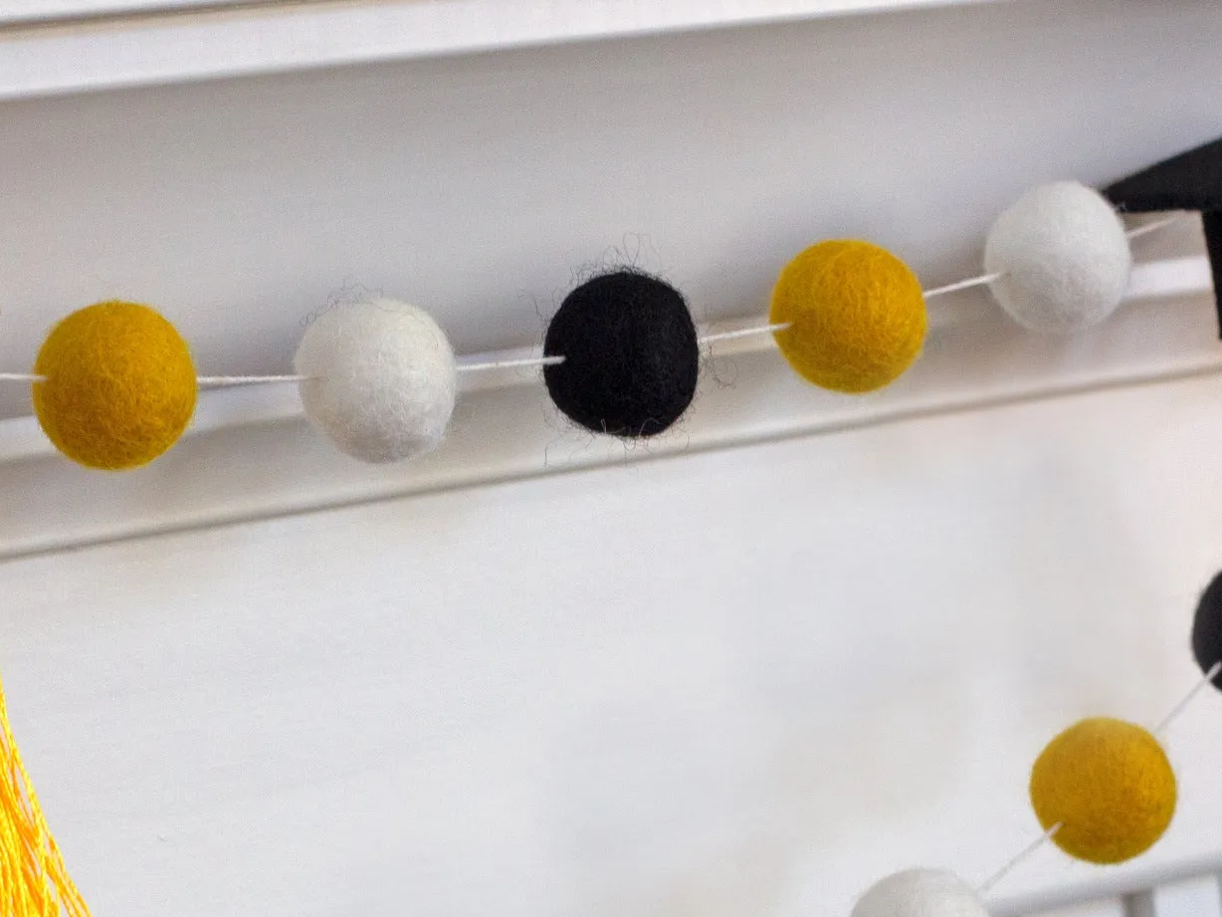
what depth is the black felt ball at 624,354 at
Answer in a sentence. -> In camera coordinates, the black felt ball at 624,354 has a depth of 52.0 cm.
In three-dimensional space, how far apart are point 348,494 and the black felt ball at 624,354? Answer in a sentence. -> The direct distance between point 348,494 and the black felt ball at 624,354 works out to 6.6 cm.
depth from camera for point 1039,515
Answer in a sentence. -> The range from the camera to point 1039,515 is 63.3 cm.
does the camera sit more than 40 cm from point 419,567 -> yes
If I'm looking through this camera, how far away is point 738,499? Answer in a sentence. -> The z-distance from the camera to point 738,499 is 60.1 cm.
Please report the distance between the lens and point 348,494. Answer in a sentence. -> From the viewpoint of this photo, point 348,494 is 56.4 cm away.
